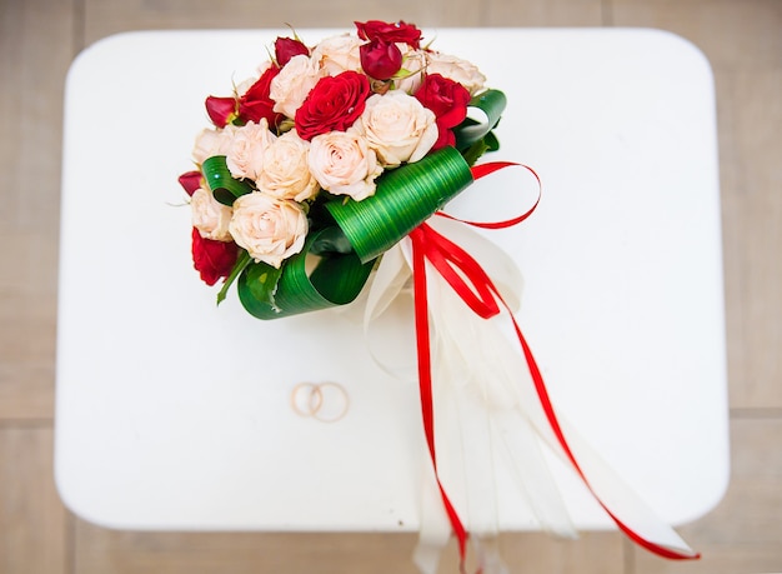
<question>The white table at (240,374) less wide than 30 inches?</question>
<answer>Yep</answer>
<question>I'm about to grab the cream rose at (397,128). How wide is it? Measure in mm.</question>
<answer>38 millimetres</answer>
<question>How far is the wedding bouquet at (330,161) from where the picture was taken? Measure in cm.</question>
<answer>47.1 centimetres</answer>
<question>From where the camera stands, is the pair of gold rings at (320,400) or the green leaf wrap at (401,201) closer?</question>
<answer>The green leaf wrap</answer>
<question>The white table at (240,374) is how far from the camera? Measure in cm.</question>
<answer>59.8 centimetres</answer>
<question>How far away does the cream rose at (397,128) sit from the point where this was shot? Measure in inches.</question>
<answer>18.5 inches</answer>
